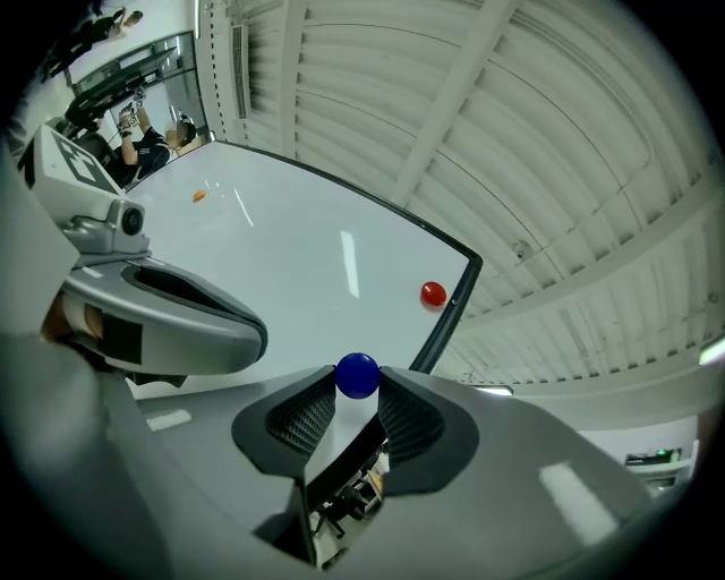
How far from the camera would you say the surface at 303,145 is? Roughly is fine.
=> 176 centimetres
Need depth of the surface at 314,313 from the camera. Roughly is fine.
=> 17 centimetres
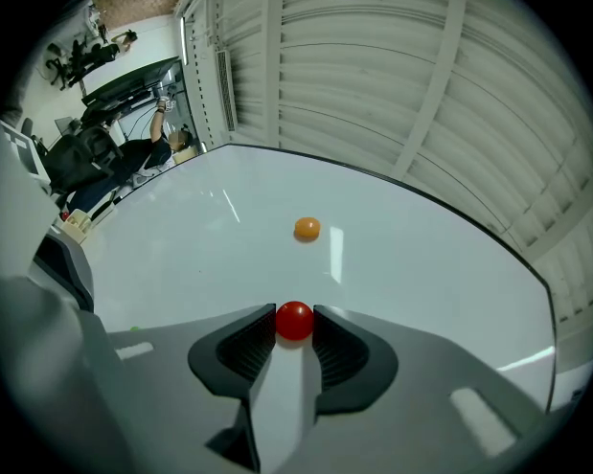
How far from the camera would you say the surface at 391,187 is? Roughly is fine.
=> 23 centimetres
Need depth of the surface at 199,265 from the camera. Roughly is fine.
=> 14 centimetres
